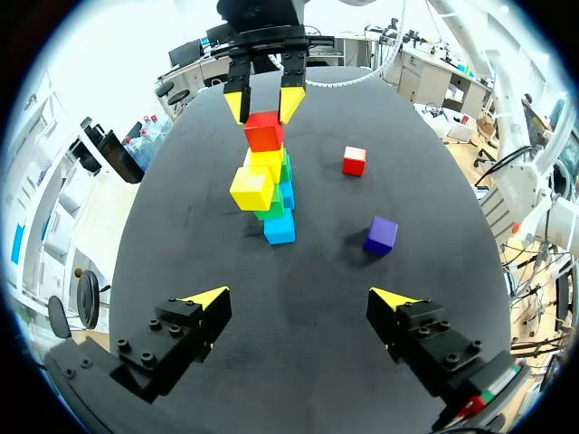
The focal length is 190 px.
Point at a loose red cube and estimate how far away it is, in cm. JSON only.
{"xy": [355, 160], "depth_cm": 24.4}
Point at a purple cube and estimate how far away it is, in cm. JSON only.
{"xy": [381, 233], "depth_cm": 18.9}
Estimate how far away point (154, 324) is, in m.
0.05
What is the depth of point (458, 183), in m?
0.25
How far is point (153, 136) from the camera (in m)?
1.25
